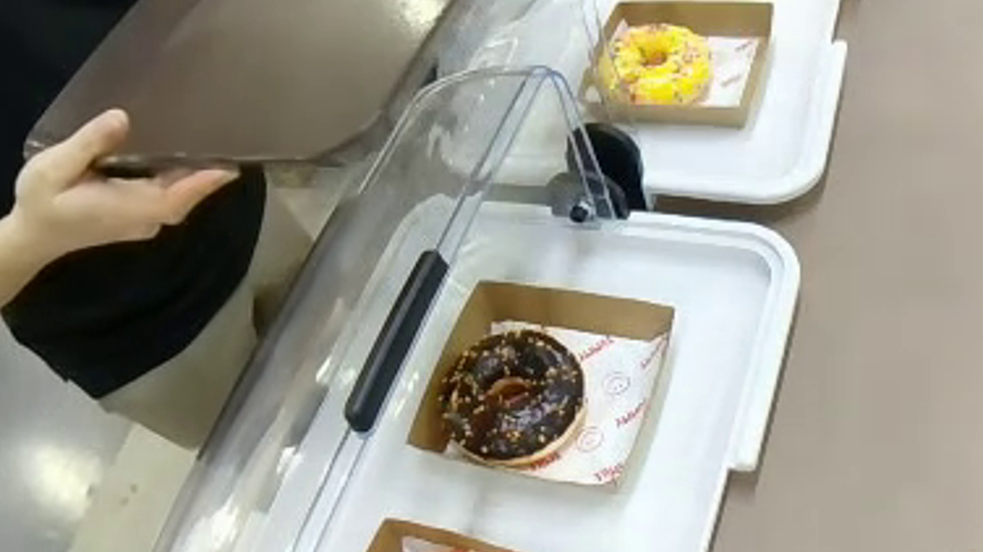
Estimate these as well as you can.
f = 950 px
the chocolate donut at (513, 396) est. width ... 9 centimeters
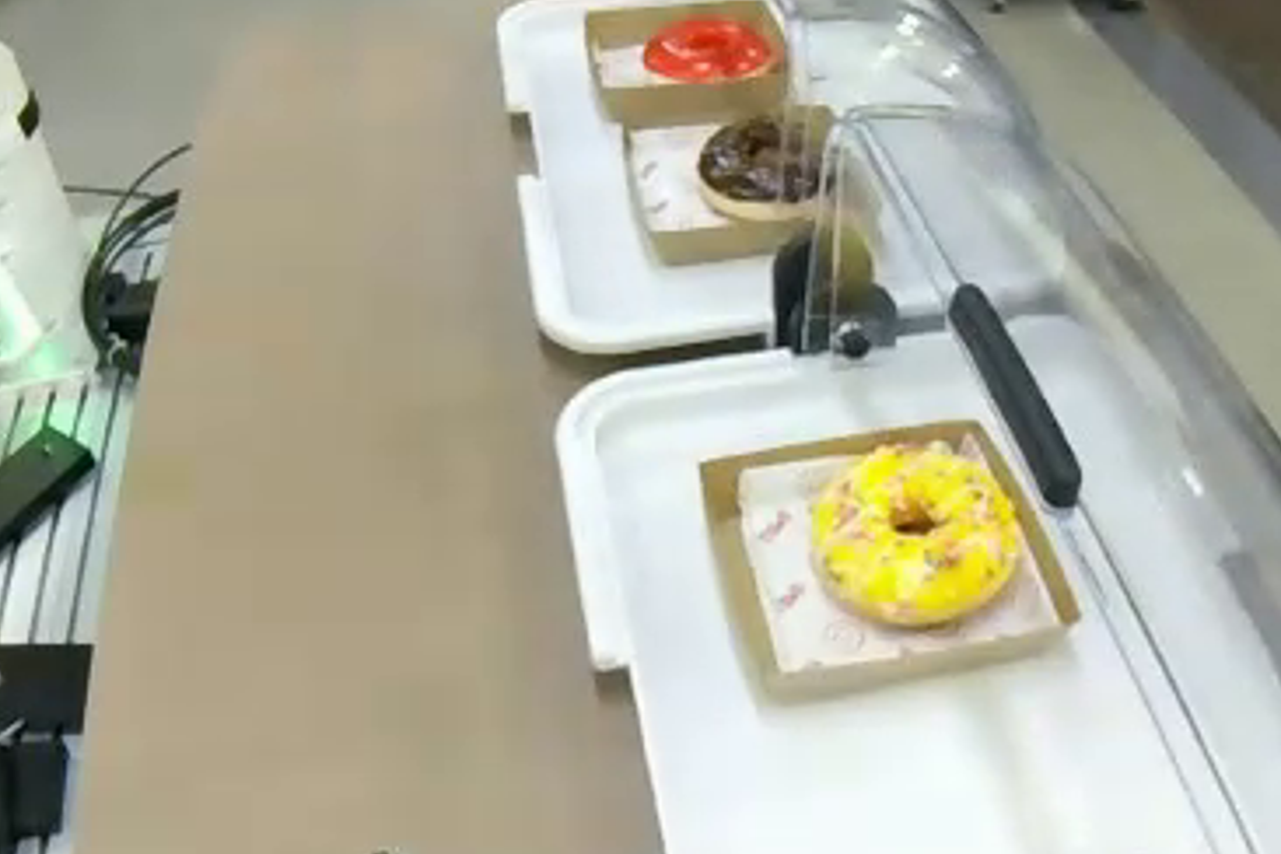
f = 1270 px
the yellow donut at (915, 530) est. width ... 9 centimeters
